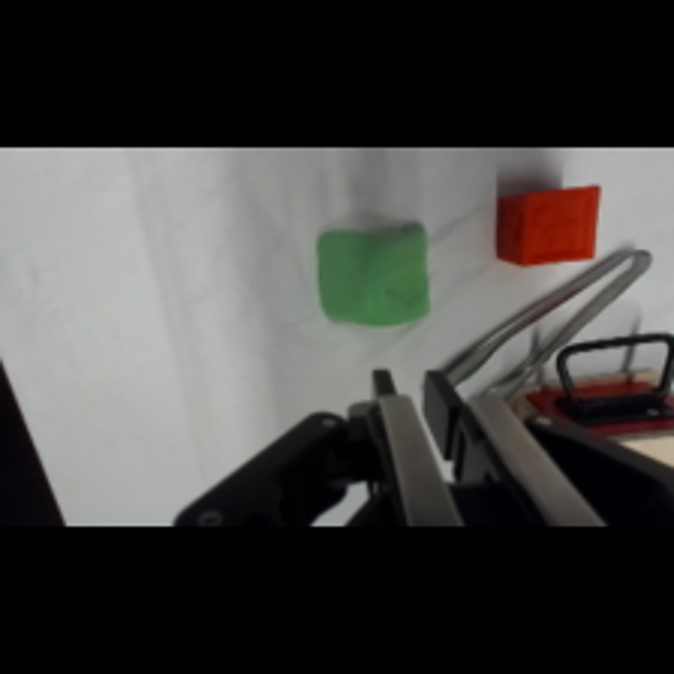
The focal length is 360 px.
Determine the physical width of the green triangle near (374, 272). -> Roughly 9.7 centimetres
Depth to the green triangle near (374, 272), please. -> Roughly 29.4 centimetres
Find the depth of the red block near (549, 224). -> Roughly 28.2 centimetres
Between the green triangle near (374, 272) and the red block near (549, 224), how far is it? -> Roughly 13.9 centimetres
